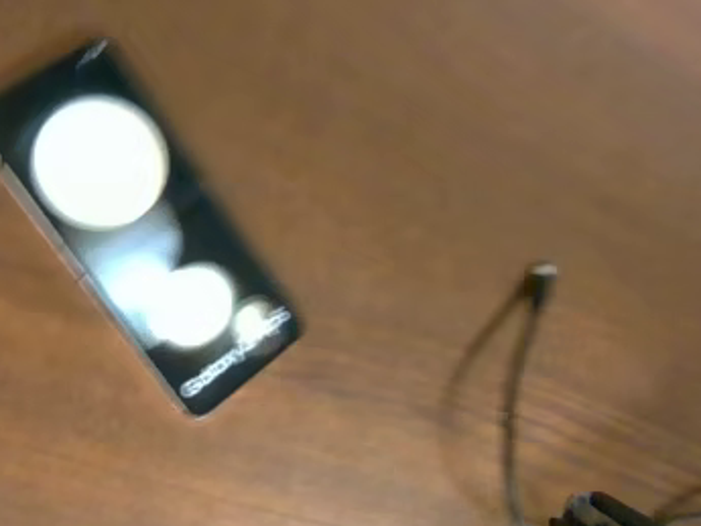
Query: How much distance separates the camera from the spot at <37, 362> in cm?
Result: 26.2
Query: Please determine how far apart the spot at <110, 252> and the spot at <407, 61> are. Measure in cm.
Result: 19.2
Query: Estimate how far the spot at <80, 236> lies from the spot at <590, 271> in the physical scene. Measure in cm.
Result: 29.3
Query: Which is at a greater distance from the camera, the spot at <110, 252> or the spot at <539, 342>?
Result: spot at <539, 342>
